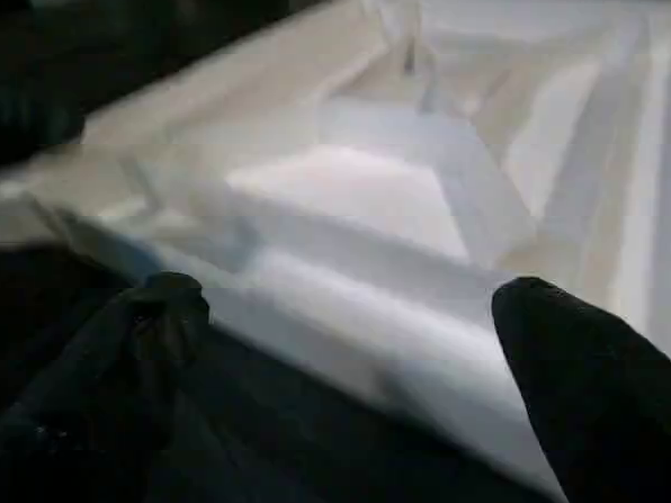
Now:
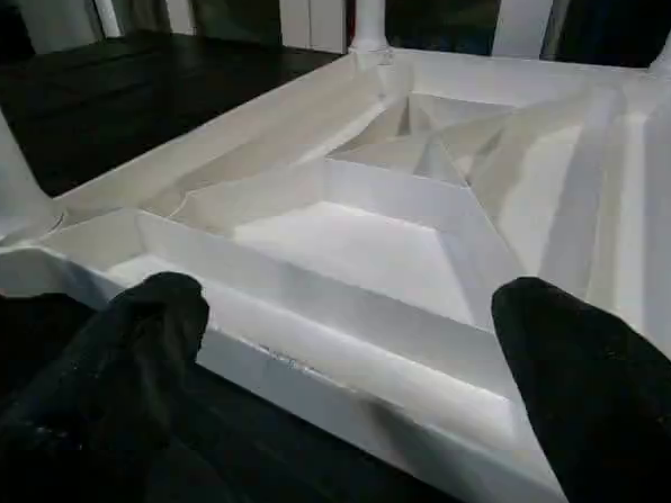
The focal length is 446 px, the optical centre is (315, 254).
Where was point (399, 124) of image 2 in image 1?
[402, 64]
